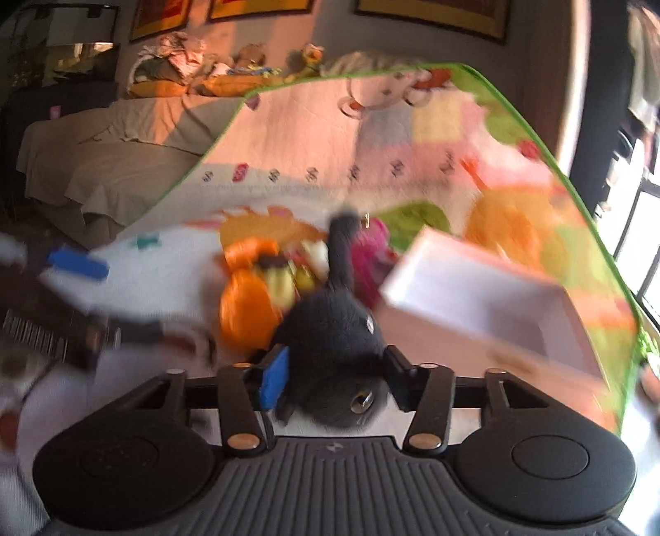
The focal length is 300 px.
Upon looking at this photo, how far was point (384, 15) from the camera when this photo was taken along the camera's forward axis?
98.7cm

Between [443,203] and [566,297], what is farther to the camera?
[443,203]

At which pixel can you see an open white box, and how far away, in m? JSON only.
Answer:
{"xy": [437, 326], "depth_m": 0.189}

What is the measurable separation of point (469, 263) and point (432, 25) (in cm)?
125.4

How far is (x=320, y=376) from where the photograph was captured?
121 millimetres

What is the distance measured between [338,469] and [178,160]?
1.361 meters

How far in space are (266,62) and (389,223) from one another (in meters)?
1.303

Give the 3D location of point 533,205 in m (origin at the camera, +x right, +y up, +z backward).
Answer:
(0.318, 0.115, -0.407)

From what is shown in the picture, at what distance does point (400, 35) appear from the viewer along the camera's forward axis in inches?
39.61

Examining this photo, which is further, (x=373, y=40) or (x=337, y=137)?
(x=373, y=40)

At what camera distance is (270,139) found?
68.9cm

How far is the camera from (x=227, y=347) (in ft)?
0.734

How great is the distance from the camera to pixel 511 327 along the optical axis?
12.42 inches

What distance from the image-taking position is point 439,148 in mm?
494

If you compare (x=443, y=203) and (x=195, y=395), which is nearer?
(x=195, y=395)

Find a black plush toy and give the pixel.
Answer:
(330,330)

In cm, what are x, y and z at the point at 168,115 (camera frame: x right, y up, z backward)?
(-88.4, 86.2, -129.8)

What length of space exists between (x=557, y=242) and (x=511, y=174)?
13.4cm

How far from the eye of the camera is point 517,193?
16.56 inches
